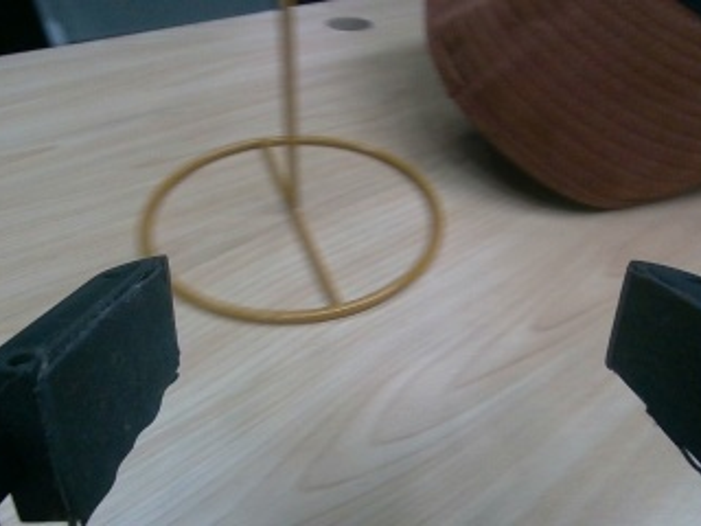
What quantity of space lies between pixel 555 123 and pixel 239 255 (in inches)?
7.00

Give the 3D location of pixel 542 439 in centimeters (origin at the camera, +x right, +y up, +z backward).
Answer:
(6.8, -6.3, -16.9)

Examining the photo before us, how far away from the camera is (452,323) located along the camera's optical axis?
20.7 cm

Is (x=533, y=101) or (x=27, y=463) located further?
(x=533, y=101)

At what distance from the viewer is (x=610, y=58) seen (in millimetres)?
231

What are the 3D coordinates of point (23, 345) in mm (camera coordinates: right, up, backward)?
(-43, -11, -62)

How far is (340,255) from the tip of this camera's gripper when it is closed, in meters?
0.125

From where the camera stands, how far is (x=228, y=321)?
20.5 cm

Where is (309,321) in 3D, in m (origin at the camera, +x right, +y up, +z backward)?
(-0.017, -0.025, -0.205)

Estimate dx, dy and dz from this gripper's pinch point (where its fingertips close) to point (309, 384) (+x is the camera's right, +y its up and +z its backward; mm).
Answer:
(-25, -39, -69)

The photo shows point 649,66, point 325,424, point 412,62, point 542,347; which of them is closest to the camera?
point 325,424

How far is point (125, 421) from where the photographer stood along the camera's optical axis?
0.250ft

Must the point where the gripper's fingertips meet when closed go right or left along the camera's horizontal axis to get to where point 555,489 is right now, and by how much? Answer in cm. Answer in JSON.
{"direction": "right", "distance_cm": 5.8}

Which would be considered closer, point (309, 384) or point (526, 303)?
point (309, 384)

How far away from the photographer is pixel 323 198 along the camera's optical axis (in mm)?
274

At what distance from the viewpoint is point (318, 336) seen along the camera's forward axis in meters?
0.200

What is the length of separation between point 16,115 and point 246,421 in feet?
1.029

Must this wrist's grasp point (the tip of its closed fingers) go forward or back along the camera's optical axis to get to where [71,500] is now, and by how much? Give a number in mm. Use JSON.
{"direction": "back", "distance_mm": 50}

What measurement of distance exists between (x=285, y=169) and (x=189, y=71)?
18.6 cm

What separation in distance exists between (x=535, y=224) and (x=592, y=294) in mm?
54

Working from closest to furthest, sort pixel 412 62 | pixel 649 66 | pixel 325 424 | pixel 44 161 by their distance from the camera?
pixel 325 424
pixel 649 66
pixel 44 161
pixel 412 62

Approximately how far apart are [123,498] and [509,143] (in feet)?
0.797

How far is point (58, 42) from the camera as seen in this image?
144.9cm

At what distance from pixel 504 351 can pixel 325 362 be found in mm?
74

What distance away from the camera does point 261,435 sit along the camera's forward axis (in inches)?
6.59

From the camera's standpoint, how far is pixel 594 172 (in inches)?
10.19

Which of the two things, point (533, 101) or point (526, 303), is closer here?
point (526, 303)
